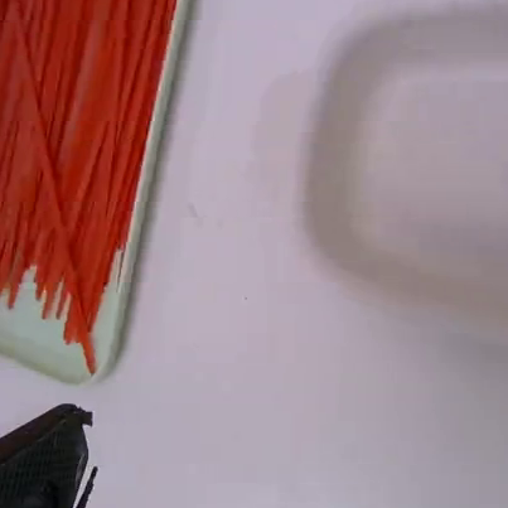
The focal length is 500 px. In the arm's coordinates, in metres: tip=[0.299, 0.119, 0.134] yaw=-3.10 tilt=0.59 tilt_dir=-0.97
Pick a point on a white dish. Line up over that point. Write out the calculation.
White dish: at (507, 180)
Spot straight below the gripper: (434, 326)
Error right in the picture ~ 0.037 m
Error up in the picture ~ 0.073 m
Picture right, in the arm's axes = (cos(yaw), sin(yaw)) = (cos(-3.10), sin(-3.10)) = (-0.999, -0.042)
Picture up, in the arm's axes = (-sin(yaw), cos(yaw)) = (0.042, -0.999)
Move = error right * picture right + error up * picture up = 0.037 * (-0.999, -0.042) + 0.073 * (0.042, -0.999) = (-0.034, -0.074) m
Target = tip + move = (0.299, 0.119) + (-0.034, -0.074) = (0.265, 0.045) m
Distance to move = sqrt((-0.034)**2 + (-0.074)**2) = 0.081 m
Lined up to begin with (within 0.02 m)? 0.081 >= 0.02, so no
